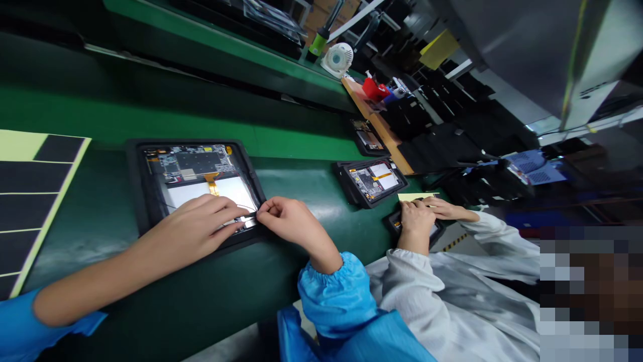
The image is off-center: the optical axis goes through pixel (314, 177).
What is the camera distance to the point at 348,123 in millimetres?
625

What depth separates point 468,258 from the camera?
19.56 inches

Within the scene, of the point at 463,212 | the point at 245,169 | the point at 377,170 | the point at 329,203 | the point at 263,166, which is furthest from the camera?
the point at 463,212

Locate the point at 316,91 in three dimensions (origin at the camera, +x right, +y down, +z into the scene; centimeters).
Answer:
(1.3, -59.5, 81.8)

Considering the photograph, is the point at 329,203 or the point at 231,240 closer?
the point at 231,240

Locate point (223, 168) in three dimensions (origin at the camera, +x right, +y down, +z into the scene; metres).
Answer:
(-0.157, -0.020, 0.272)

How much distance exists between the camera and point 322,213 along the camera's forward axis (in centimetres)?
35.2

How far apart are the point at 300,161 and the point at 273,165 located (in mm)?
74

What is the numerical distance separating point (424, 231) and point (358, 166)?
278 millimetres

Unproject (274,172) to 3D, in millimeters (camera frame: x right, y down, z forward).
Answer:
(-88, -14, 340)

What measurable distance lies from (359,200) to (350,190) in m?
0.038

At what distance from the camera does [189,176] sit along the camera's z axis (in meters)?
0.242

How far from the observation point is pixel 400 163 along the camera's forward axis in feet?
1.990

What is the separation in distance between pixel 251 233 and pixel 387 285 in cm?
32.4

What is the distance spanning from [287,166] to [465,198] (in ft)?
2.692

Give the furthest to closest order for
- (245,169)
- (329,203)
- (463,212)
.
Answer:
(463,212)
(329,203)
(245,169)

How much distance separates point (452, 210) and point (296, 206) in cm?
53.2

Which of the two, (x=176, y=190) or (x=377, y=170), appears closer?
(x=176, y=190)

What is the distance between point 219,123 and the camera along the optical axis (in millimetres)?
349

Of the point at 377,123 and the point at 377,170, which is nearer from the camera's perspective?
the point at 377,170

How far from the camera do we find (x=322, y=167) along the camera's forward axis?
41.8 cm

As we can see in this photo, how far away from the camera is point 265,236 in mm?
265

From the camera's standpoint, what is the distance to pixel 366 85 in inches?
32.35
